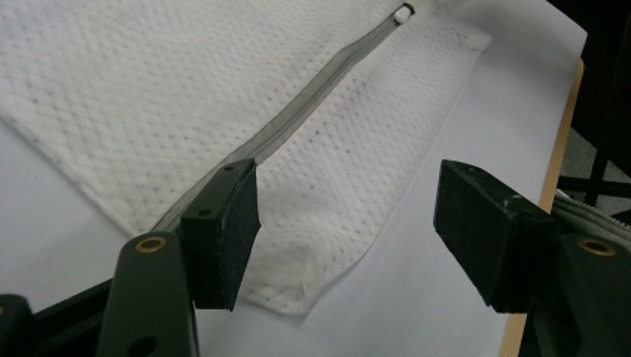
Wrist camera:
<question>From the camera's point of view, how much farther is point (85, 159) than point (70, 289)? I need it in cm.</question>
<answer>~2.1 centimetres.</answer>
<question>i need the depth for point (265, 179)
I need it in cm.</question>
<answer>~16.1 centimetres.</answer>
<question>whats closer to the camera point (389, 26) or point (90, 133)</question>
<answer>Point (90, 133).</answer>
<question>Find out if point (252, 255) is farther than 10 centimetres from the camera</question>
<answer>Yes.</answer>
